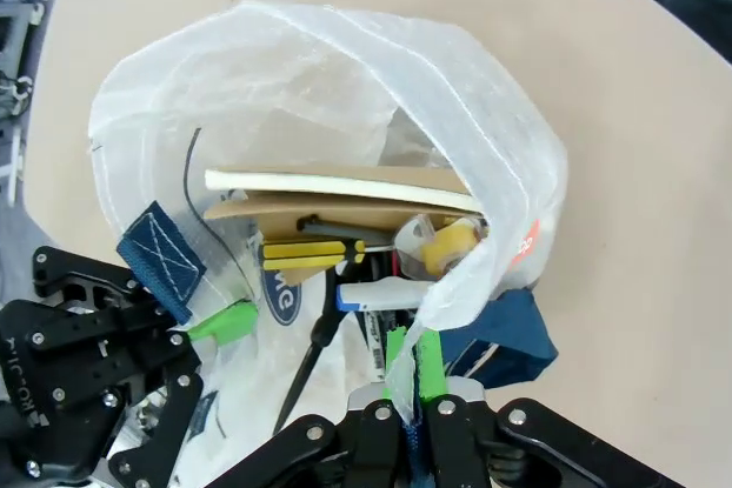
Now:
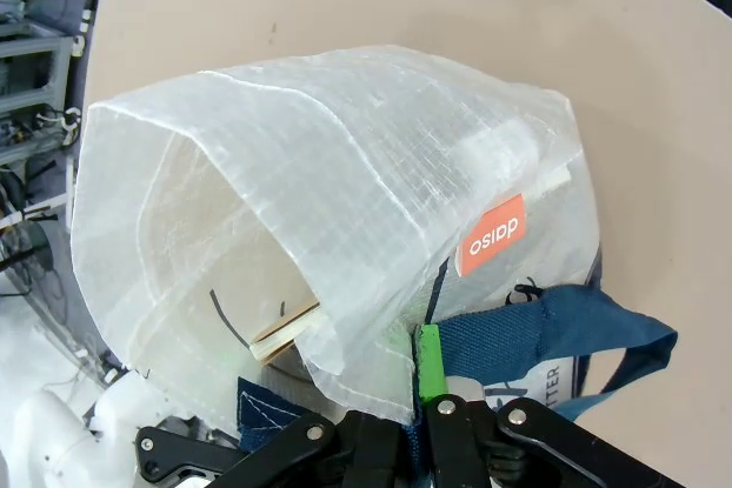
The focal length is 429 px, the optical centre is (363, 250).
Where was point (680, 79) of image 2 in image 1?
[623, 73]
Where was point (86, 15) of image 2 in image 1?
out of view
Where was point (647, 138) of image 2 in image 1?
[586, 126]
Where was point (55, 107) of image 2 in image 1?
[8, 75]
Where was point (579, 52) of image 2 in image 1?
[527, 41]
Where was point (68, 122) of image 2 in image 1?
[19, 91]
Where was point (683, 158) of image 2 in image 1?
[620, 147]
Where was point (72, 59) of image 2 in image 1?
[30, 27]
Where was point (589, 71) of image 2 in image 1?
[534, 59]
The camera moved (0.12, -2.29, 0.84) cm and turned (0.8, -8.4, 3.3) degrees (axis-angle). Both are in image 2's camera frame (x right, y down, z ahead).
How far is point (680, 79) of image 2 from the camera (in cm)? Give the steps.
In image 1: (623, 73)
Lens distortion: too large to triangulate
Depth: about 24.6 cm
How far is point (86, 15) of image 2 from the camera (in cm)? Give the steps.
In image 1: out of view, so can't triangulate
Depth: about 200.4 cm
